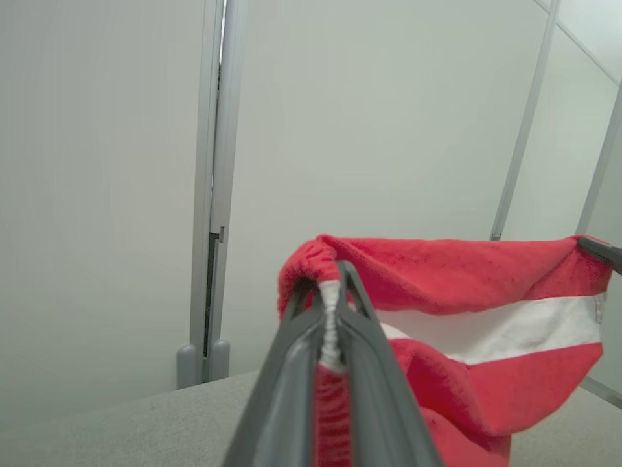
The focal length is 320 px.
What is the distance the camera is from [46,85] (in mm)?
477

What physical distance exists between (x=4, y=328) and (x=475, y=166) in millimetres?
1172

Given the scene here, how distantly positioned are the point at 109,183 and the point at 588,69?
1.57 m

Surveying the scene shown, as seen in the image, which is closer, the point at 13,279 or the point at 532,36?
the point at 13,279

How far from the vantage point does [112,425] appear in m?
0.31

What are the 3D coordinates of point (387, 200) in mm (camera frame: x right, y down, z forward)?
(209, -89, 847)

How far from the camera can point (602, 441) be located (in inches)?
13.68

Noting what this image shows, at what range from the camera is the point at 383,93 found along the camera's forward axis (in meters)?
0.76

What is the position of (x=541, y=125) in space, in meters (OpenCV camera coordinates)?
(0.816, -0.384, 1.057)

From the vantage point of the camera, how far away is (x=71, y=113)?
501mm

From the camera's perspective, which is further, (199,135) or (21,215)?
(199,135)

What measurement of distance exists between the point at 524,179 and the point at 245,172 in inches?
39.77

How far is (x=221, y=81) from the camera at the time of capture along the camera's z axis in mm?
606

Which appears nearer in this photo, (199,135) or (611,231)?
(199,135)

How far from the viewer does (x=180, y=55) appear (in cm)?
55.7

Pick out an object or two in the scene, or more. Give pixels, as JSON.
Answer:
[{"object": "cloth", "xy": [472, 305]}]

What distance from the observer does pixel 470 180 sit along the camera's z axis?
979 mm

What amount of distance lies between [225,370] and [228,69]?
62.5cm
